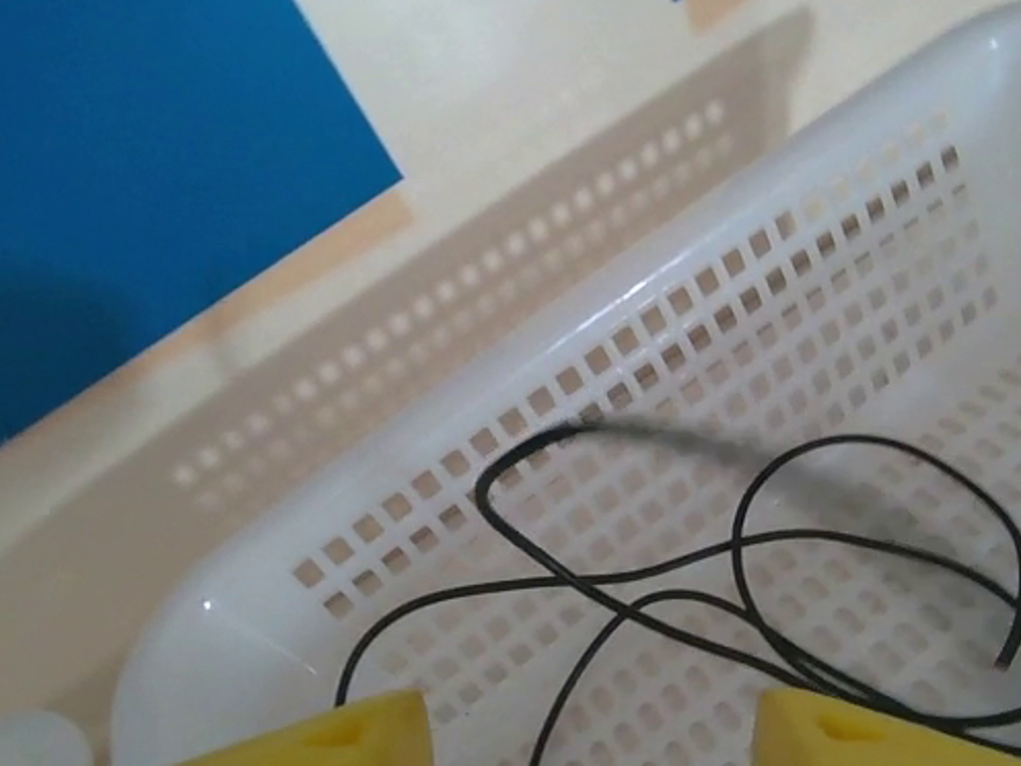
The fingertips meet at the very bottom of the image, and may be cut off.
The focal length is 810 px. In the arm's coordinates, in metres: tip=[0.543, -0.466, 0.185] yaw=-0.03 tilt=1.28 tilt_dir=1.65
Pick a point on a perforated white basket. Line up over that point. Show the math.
Perforated white basket: at (908, 276)
Going straight down, the gripper lands: below the picture
Error right in the picture ≈ 0.081 m
Error up in the picture ≈ 0.196 m
Picture right, in the arm's axes = (cos(yaw), sin(yaw)) = (cos(-0.03), sin(-0.03)) = (1.000, -0.030)
Picture up, in the arm's axes = (-sin(yaw), cos(yaw)) = (0.030, 1.000)
Move = error right * picture right + error up * picture up = 0.081 * (1.000, -0.030) + 0.196 * (0.030, 1.000) = (0.087, 0.194) m
Target = tip + move = (0.543, -0.466) + (0.087, 0.194) = (0.630, -0.272) m
Length of the move = sqrt(0.087^2 + 0.194^2) = 0.213 m
Lined up to begin with (within 0.02 m)? 0.213 >= 0.02, so no
